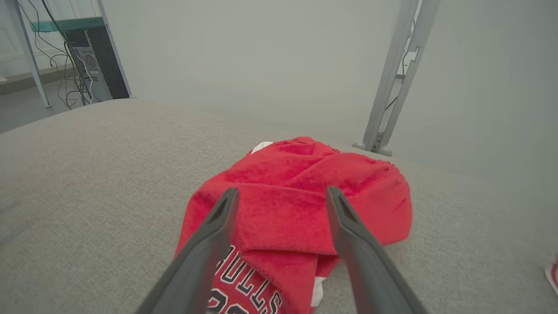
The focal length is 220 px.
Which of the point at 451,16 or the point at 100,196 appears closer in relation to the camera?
the point at 100,196

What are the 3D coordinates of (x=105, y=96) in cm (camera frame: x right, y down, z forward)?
(-93.3, -32.6, 114.1)

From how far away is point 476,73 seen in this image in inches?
17.91

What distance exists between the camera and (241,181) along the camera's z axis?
17.0 cm

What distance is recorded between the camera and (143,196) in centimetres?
22.9

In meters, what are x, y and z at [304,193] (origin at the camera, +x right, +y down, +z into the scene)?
(0.019, 0.027, 0.154)

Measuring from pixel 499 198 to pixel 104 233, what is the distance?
1.518 ft

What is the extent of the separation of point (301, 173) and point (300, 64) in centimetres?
51.5

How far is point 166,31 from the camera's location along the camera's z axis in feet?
2.341

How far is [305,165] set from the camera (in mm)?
174

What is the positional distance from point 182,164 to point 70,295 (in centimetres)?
16.3

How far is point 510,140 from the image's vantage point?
0.481 metres

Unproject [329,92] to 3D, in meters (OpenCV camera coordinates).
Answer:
(0.145, -0.181, 0.608)

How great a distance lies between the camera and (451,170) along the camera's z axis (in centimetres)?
57.3

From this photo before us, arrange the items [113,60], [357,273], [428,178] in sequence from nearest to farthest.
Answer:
[357,273] < [428,178] < [113,60]

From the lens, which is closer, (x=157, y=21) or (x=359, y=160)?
(x=359, y=160)

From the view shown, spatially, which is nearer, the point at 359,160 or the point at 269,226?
the point at 269,226

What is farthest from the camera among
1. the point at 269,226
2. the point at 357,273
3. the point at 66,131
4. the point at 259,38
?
the point at 259,38

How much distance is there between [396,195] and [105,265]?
0.796 ft

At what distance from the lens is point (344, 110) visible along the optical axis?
2.018 ft

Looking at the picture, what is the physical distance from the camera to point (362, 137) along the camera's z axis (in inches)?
25.07

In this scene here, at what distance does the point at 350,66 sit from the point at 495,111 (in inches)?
13.57

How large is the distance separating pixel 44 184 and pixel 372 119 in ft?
2.173
